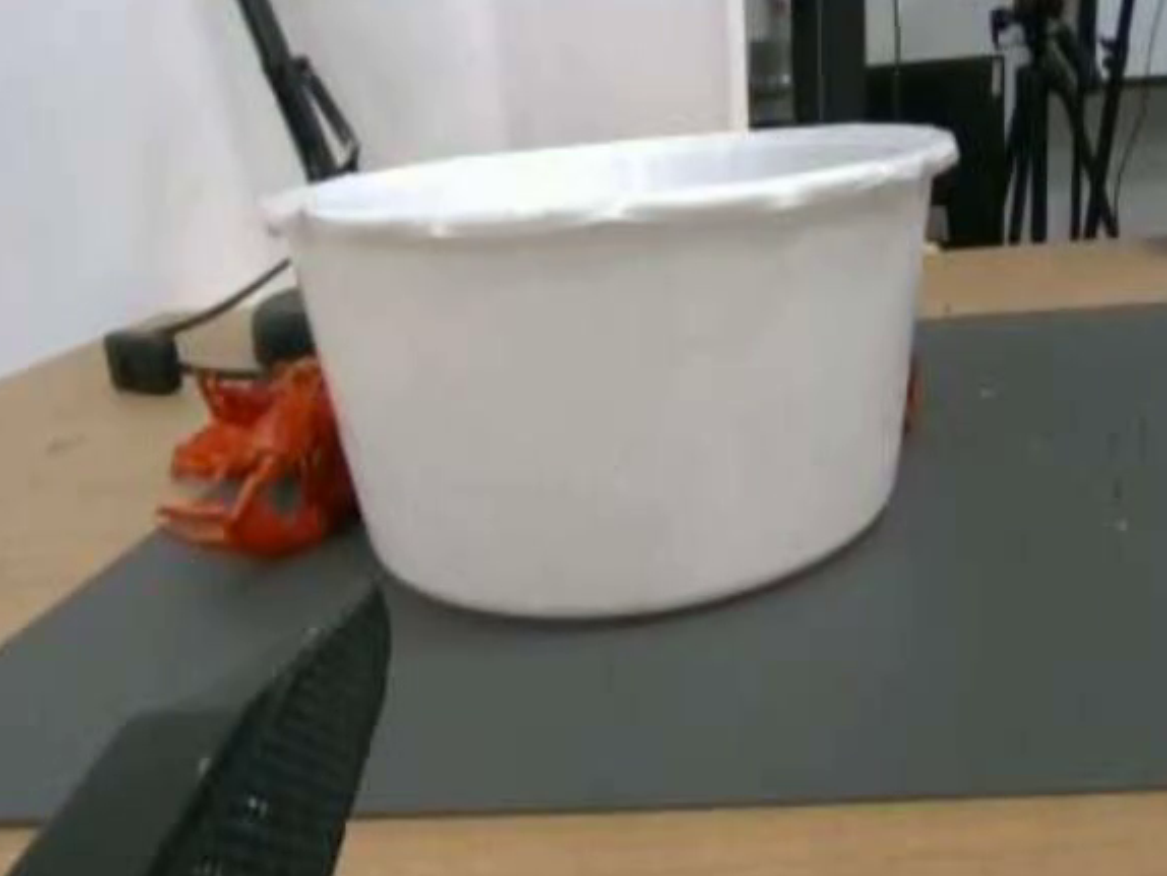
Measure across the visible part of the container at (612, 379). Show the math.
Physical span ≈ 17.2 cm
Edges: (336, 407), (909, 349)
Span in the image = √((909 − 336)² + (407 − 349)²) = 576 px
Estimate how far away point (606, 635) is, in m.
0.278
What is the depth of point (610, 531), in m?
0.270
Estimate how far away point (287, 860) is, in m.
0.094
